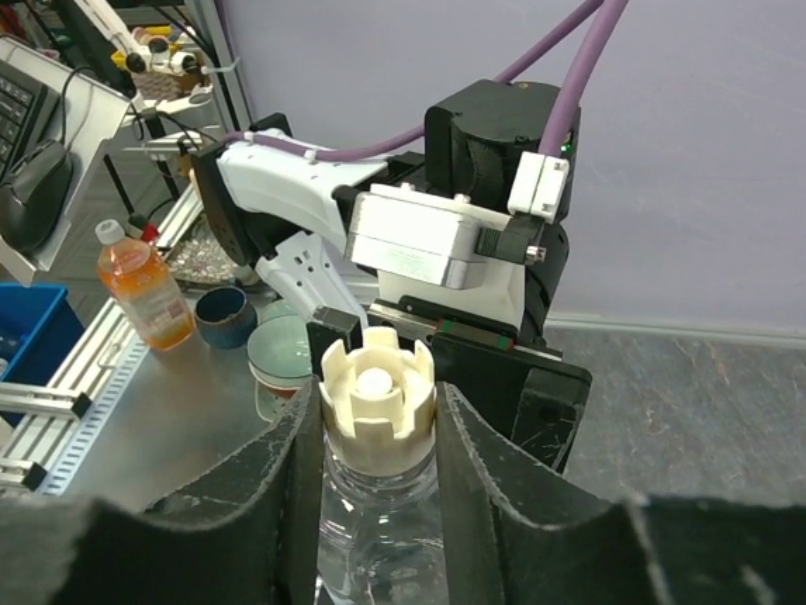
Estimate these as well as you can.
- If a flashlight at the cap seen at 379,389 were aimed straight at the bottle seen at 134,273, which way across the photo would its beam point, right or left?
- Left
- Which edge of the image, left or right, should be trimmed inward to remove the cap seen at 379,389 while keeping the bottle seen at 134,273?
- Right
